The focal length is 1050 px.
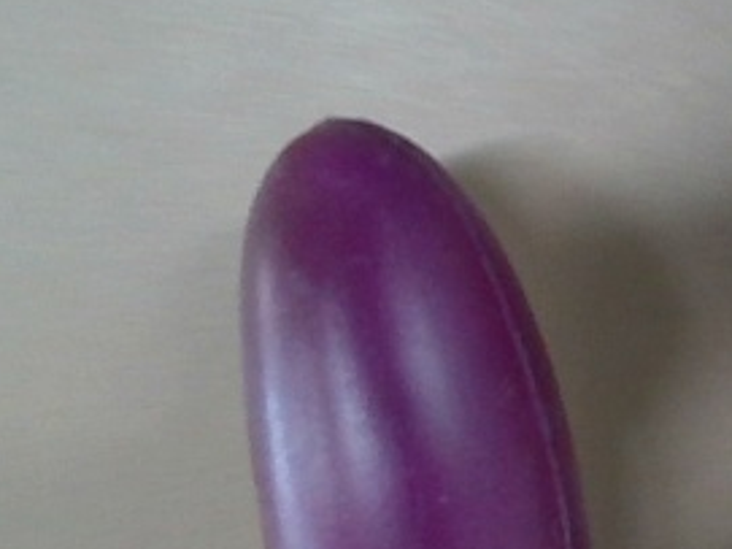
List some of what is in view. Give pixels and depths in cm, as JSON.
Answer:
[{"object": "eggplant", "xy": [425, 512], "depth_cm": 10.2}]

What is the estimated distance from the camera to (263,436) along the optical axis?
0.111 meters

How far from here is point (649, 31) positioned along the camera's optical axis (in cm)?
14.8

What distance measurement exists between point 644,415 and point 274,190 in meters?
0.070

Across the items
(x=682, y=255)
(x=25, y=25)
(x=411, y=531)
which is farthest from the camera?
(x=25, y=25)

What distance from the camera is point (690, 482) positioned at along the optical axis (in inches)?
6.05

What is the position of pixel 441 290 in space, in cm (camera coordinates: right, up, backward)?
(0.8, -0.2, -10.7)

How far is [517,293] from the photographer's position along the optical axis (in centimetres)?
11.7

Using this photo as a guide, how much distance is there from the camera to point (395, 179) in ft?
0.368

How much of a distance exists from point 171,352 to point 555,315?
0.063 meters

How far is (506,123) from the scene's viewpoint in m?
0.155

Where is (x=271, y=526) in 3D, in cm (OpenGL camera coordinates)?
(-1.0, -2.7, -11.2)

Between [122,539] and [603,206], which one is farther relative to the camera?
[122,539]

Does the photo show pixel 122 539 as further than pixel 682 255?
Yes

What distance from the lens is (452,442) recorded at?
10.3 cm

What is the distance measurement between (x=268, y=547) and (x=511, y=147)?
0.071 m

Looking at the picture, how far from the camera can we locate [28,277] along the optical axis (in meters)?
0.181
